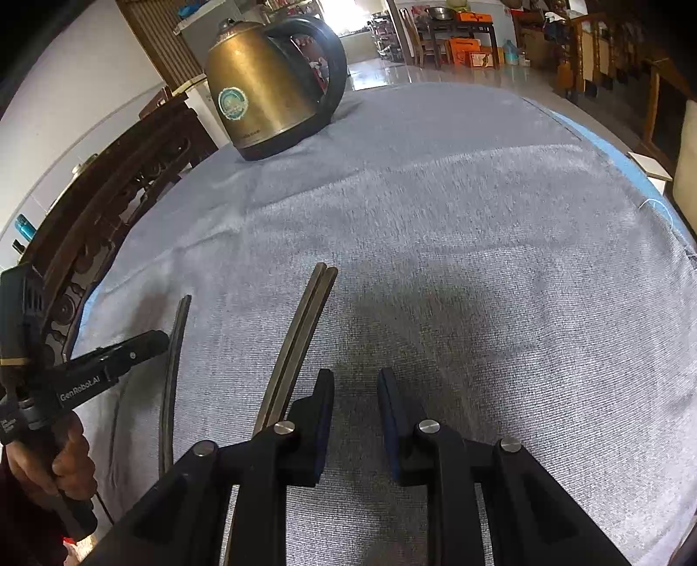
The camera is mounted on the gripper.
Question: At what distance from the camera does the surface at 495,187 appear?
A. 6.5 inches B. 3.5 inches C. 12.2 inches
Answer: A

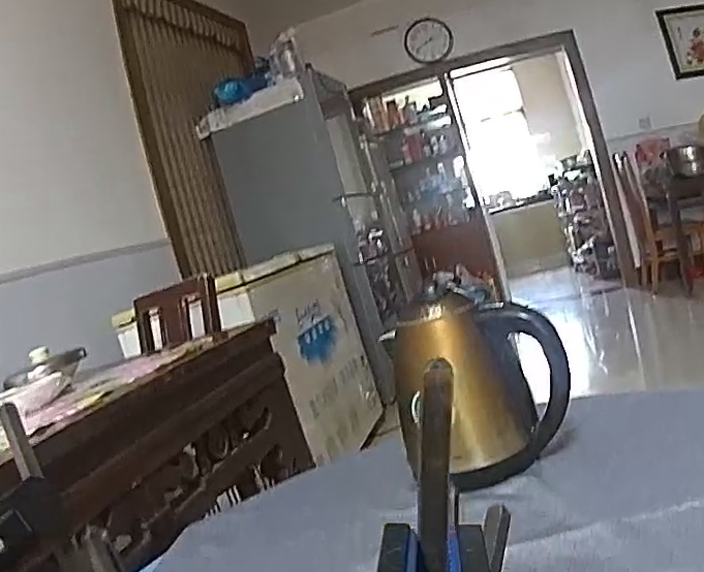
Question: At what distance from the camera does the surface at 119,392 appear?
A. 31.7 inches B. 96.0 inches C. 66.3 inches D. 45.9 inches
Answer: A

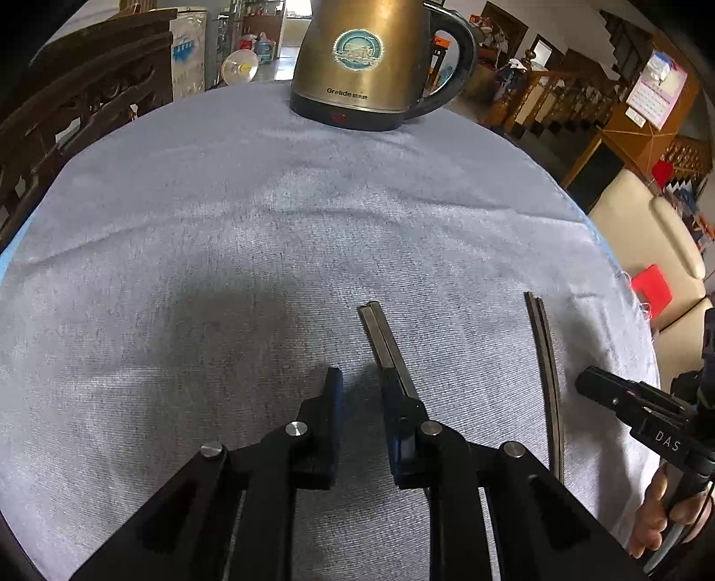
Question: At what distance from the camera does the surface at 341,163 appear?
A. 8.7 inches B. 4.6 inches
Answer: A

